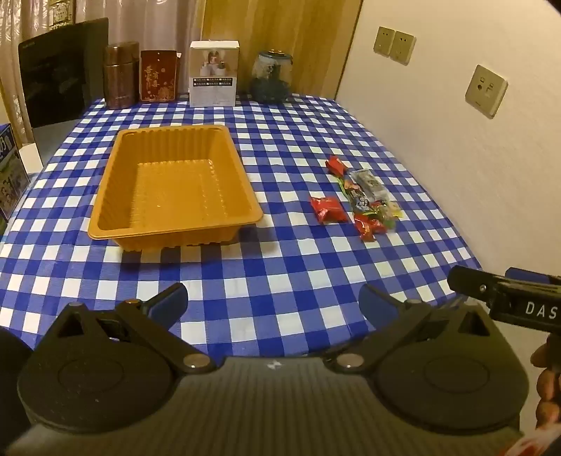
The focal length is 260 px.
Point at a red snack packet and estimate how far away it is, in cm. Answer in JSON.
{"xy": [328, 209], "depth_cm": 40.2}
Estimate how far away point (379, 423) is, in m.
0.038
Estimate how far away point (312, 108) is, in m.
0.784
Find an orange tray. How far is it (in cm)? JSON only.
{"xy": [174, 186], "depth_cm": 42.6}
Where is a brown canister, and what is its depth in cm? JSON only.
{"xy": [119, 56], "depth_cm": 51.7}
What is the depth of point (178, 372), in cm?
5.5
